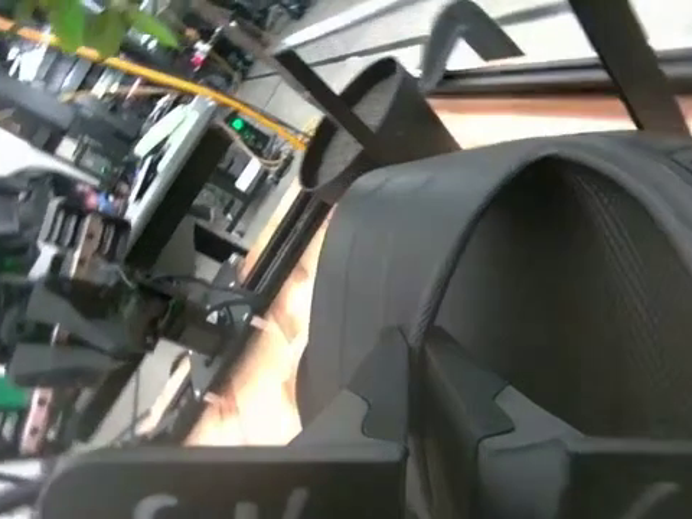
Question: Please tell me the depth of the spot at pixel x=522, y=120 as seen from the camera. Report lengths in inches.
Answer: 13.5

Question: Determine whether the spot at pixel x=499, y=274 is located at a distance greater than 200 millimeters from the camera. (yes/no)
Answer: no

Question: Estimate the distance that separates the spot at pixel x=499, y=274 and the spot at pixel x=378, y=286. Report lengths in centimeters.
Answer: 4.0

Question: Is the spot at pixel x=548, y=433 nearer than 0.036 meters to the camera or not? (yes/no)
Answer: no

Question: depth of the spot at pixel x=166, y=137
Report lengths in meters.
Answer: 0.827

